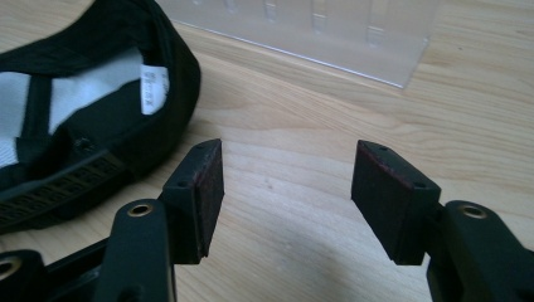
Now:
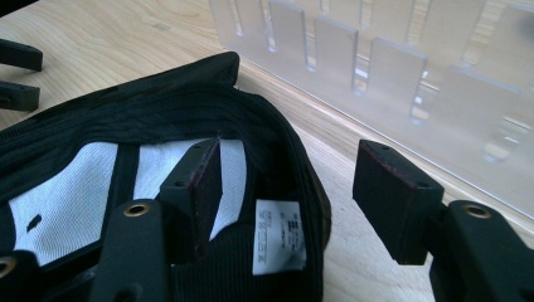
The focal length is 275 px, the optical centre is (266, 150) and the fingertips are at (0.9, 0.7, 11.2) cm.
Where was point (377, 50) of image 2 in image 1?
out of view
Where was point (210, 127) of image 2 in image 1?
[112, 45]
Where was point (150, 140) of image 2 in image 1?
[63, 71]
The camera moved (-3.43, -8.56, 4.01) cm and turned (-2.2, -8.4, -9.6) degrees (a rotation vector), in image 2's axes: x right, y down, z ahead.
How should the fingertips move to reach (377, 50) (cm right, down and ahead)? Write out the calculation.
Same point in image 1: out of view, so can't triangulate
Depth ≈ 14.5 cm
Right of the camera = (x − centre x) × depth ÷ focal length = (377 − 266) × 14.5 ÷ 275 = 5.9 cm
Down from the camera = (y − centre y) × depth ÷ focal length = (50 − 150) × 14.5 ÷ 275 = -5.3 cm
Offset = (right, down, depth) − fingertips = (5.9, -5.3, 14.5) − (0.9, 0.7, 11.2) = (5.0, -6.0, 3.3) cm
Between the fingers? no
